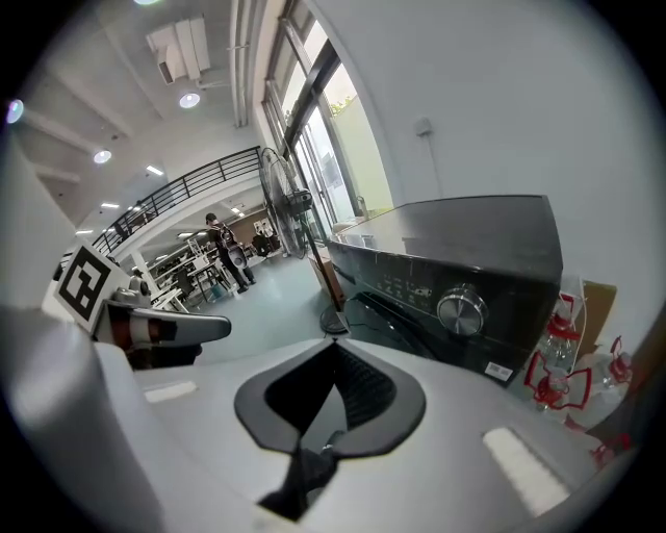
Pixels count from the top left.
- is the spot at pixel <393, 159> further away than 40 cm from cam
True or false?
= true
- Give an estimate of the distance between the spot at pixel <393, 159> and the spot at pixel <410, 213>. In centimeters, please. Leave out the unit.
= 68.4
- Given the spot at pixel <451, 159> and the spot at pixel <410, 213>, return the one farther from the camera.
= spot at pixel <451, 159>
- How far from the camera would you say the spot at pixel <238, 279> is? In centimeters, please. Leave out the unit.
= 295.2
- quick q: the spot at pixel <428, 325> farther from cam than the spot at pixel <390, 207>? True or false?
= false
- The spot at pixel <451, 159> from the spot at pixel <390, 207>, distance? In centimeters, please. Leave out the unit.
= 87.3
